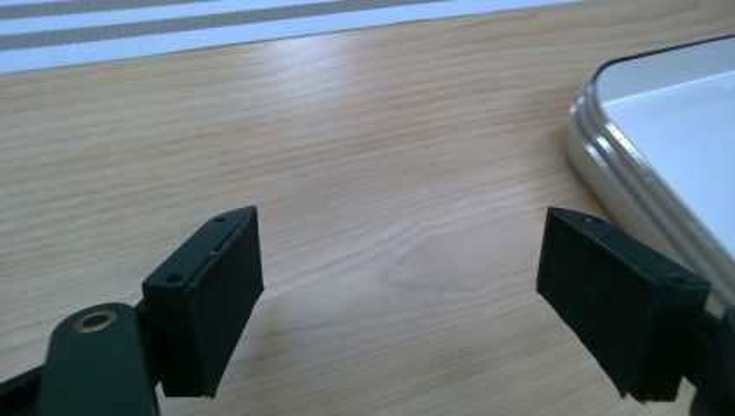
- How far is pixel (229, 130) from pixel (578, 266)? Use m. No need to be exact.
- 0.13 meters
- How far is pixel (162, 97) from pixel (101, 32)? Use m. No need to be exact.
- 0.05 meters
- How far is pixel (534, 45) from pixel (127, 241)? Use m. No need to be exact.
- 0.22 meters
